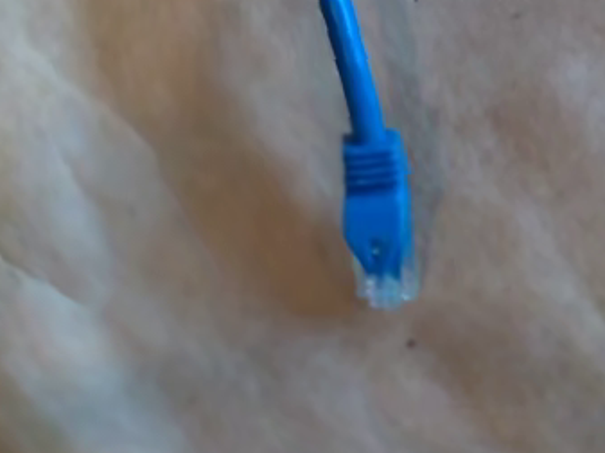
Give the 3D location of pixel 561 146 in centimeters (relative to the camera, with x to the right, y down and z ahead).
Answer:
(5.2, -1.6, 21.6)

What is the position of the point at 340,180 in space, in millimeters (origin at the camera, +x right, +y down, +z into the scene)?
(8, -9, 226)

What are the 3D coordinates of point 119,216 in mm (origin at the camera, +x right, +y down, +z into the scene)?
(-38, -2, 236)

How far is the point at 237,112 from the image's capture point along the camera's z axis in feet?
0.744

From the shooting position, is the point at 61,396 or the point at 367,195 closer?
the point at 367,195

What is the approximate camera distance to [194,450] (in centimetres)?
24.6

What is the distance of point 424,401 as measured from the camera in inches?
9.25

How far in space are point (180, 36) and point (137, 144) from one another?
0.079 feet

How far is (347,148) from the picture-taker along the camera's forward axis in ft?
0.691

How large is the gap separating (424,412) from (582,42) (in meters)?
0.085

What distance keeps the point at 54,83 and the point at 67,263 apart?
0.038m

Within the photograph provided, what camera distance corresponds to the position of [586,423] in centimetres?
22.9

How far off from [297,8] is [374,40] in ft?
0.054

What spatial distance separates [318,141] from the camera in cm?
22.5

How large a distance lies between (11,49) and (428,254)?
0.094 meters

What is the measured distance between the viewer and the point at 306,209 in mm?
229

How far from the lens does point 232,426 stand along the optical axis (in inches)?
9.60

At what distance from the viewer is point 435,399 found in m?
0.234

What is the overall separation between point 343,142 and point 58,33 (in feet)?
0.207
